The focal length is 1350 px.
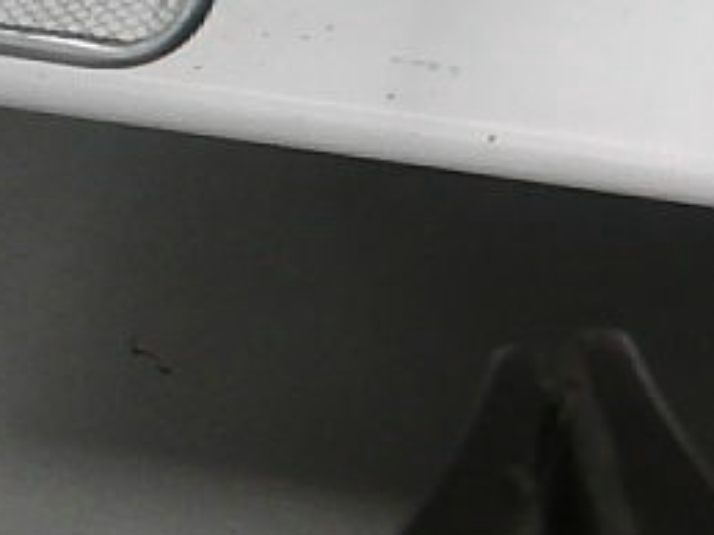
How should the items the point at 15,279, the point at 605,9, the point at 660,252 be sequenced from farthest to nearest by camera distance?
the point at 15,279
the point at 660,252
the point at 605,9

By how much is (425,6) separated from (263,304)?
2.571ft

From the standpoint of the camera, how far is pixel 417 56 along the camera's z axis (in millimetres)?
384

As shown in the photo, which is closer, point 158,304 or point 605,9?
point 605,9

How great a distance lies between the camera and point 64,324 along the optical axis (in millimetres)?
1202

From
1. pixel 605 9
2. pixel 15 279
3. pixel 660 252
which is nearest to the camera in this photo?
pixel 605 9

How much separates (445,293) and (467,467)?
102.8cm

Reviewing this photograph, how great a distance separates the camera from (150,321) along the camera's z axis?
3.878 ft

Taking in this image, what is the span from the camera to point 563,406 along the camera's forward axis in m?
0.10

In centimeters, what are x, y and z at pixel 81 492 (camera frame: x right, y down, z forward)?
(-21.4, 17.3, 116.0)

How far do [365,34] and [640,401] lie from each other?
0.988ft

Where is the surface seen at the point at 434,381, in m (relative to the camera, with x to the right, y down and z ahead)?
(0.062, 0.090, 1.104)

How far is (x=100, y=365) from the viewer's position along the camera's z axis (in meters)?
1.18

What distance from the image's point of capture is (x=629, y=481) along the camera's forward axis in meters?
0.09

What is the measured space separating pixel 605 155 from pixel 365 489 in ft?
2.50

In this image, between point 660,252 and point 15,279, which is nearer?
point 660,252

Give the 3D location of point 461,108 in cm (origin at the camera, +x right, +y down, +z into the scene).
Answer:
(2.9, -4.4, 37.8)

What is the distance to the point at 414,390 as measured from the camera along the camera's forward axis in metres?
1.11

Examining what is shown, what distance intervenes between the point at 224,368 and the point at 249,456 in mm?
75

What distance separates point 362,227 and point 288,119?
0.76 meters

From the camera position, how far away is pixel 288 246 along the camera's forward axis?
116.4 cm

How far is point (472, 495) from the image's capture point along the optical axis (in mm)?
89
